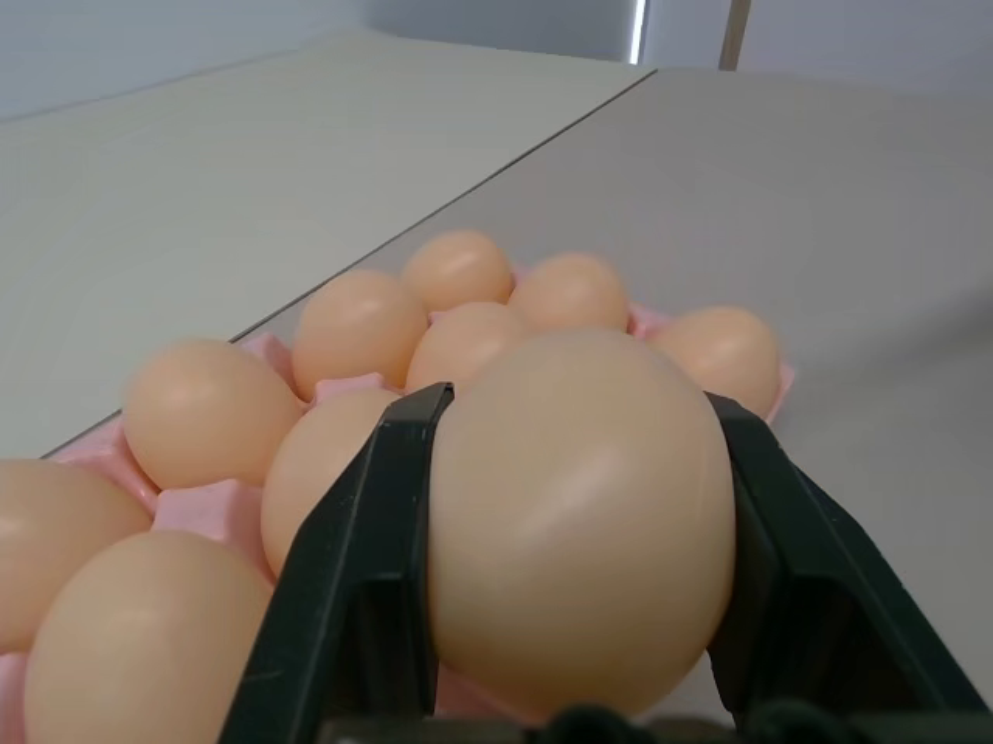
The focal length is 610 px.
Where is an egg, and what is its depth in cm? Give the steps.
Pixel: (577, 520)
Endpoints: (430, 524), (734, 524)
Apparent span = 734 - 430 = 304 px
Actual span ≈ 3.3 cm
Depth = focal length * actual span / apparent span = 610 * 3.3 / 304 = 6.6 cm
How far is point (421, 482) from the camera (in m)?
0.07
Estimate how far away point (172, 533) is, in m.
0.10
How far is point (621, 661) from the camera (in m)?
0.06
